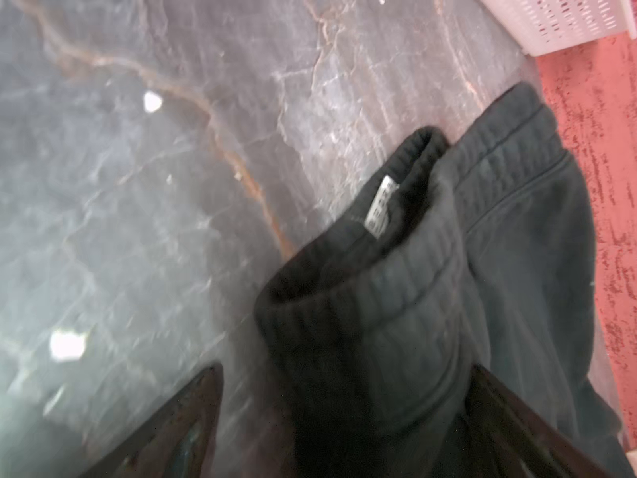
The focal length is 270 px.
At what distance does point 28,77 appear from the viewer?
0.284 feet

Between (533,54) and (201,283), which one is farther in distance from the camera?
(533,54)

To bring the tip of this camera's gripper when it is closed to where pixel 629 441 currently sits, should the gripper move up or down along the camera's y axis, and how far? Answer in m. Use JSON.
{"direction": "down", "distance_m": 0.270}

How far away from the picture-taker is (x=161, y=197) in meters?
0.102

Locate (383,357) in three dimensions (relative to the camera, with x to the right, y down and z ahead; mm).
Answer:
(19, 32, 78)

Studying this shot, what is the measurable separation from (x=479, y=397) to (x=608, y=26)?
1.542 feet

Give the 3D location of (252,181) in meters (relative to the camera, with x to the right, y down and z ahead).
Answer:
(-0.029, -0.024, 0.121)

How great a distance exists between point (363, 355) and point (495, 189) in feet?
0.358

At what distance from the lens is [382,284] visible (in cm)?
7.5

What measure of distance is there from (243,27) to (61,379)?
0.472 ft

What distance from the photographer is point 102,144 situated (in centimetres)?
9.4

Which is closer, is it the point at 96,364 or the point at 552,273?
the point at 96,364

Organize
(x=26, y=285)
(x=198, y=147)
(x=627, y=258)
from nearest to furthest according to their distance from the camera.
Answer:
(x=26, y=285) < (x=198, y=147) < (x=627, y=258)

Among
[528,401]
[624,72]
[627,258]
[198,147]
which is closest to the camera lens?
[198,147]

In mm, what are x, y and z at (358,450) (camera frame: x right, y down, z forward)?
(13, 64, 87)

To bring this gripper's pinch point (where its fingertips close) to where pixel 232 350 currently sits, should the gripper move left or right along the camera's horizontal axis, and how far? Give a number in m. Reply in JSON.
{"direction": "left", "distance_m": 0.039}

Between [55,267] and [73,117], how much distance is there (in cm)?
4.5

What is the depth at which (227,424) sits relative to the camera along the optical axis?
0.344 feet

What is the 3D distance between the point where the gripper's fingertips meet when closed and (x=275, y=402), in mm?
34

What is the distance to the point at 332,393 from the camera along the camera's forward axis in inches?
3.40

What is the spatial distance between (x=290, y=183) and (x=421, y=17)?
20.5 centimetres

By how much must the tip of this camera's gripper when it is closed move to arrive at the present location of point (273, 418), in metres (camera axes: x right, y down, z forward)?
(-0.024, 0.021, 0.018)

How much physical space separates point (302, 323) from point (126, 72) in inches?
4.10

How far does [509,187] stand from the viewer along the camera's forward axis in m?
0.133

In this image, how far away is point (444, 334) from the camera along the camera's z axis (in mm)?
82

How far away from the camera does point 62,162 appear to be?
8.9cm

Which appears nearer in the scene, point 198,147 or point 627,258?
point 198,147
